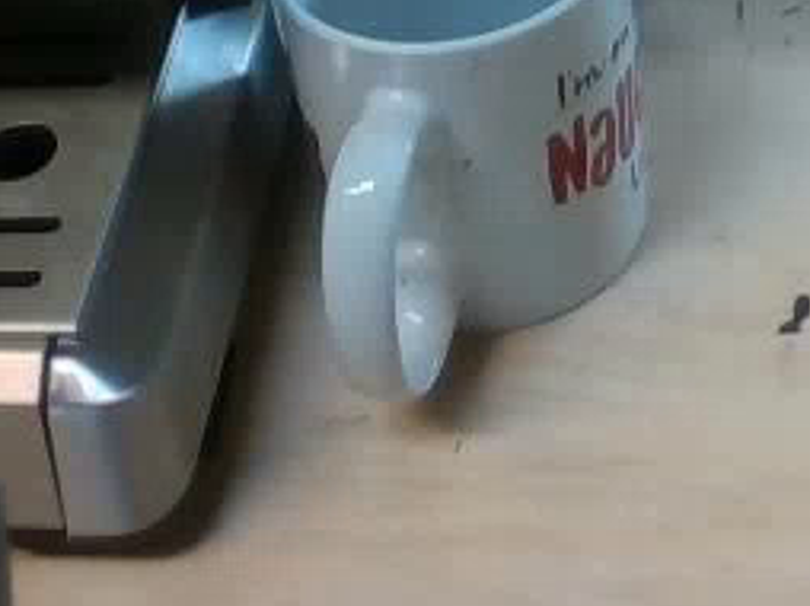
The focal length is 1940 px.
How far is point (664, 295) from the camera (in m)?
0.474
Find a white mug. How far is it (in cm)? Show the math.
Pixel: (467, 106)
Opposite edges: (310, 133), (640, 74)
Apparent span = sqrt((640 - 310)^2 + (133 - 74)^2) = 335 px
Physical span ≈ 7.7 cm
Depth = focal length * physical span / apparent span = 1940 * 7.7 / 335 = 44.6 cm
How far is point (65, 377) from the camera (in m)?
0.409
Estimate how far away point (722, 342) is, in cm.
46.1
